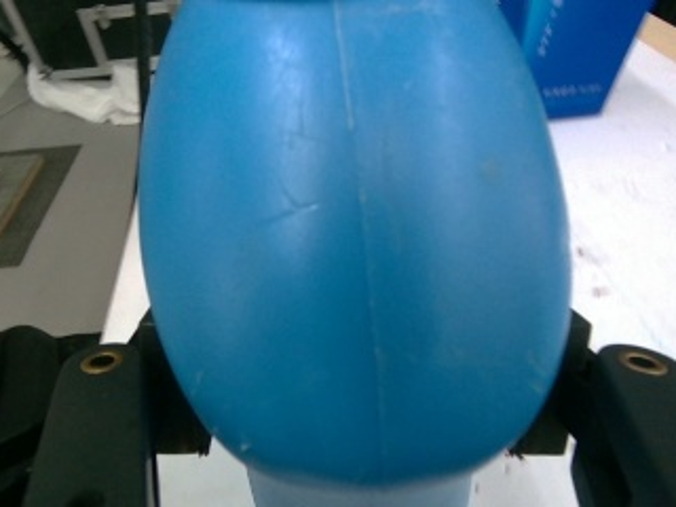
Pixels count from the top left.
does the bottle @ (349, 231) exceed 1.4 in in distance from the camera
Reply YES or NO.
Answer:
YES
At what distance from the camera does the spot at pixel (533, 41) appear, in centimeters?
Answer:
around 34.6 cm
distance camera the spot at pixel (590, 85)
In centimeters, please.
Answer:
around 38.0 cm
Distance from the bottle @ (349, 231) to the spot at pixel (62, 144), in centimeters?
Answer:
around 184.8 cm
